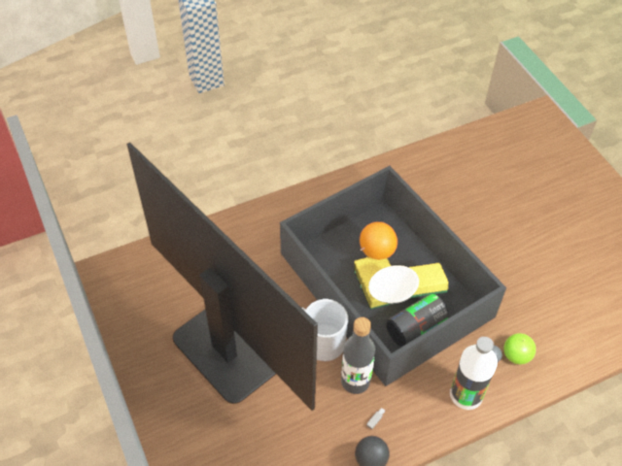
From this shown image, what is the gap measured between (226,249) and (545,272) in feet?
2.69

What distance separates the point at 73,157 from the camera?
3123mm

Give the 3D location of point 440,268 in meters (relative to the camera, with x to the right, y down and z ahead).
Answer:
(0.281, 0.077, 1.790)

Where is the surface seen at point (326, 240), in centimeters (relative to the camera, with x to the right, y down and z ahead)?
(3.5, 1.7, 191.6)

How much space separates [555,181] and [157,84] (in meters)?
1.87

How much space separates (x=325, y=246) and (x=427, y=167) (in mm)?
354

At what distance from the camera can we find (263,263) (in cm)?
187.9

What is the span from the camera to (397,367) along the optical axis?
5.447ft

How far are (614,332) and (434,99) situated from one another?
172.7cm

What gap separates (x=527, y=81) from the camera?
298.4cm

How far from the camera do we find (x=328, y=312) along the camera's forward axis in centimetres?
173.7

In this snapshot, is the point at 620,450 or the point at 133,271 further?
the point at 620,450

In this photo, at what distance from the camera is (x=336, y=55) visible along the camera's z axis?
3.48 meters

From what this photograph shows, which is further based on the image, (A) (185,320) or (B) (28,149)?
(A) (185,320)

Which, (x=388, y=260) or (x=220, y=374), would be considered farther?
(x=388, y=260)

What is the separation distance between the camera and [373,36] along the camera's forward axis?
355.2 centimetres

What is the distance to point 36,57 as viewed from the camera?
3.45m
